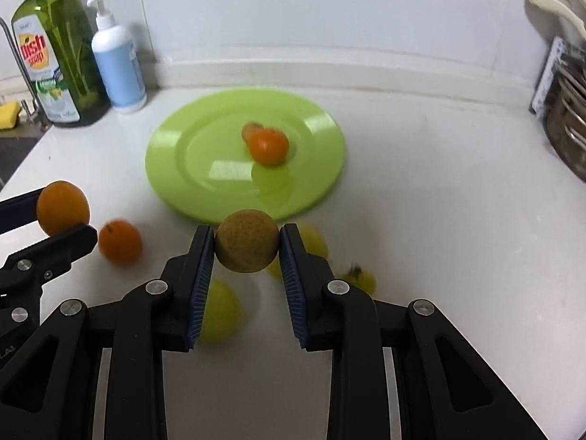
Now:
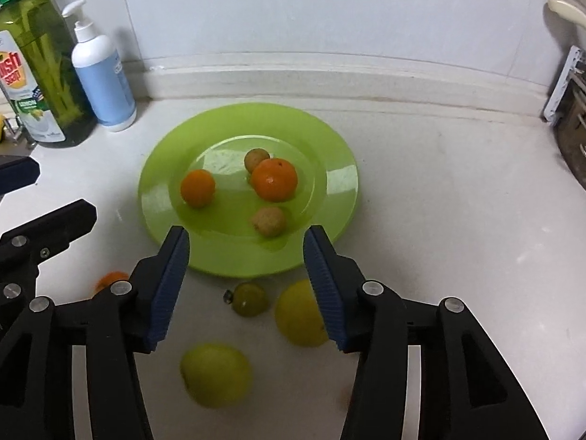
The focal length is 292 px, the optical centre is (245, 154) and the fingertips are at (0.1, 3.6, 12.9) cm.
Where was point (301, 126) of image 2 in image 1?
[295, 112]
